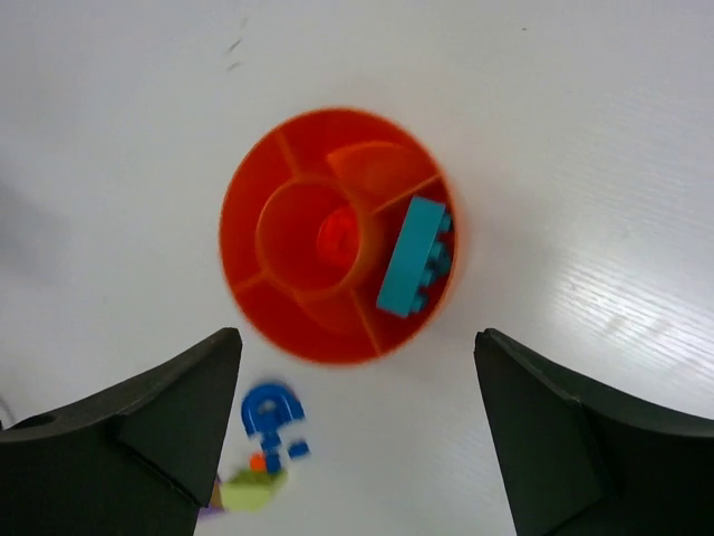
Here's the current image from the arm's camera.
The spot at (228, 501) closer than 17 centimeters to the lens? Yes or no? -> no
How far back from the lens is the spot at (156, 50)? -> 40.3 centimeters
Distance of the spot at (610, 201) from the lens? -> 28.4 centimeters
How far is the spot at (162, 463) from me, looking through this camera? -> 9.0 centimeters
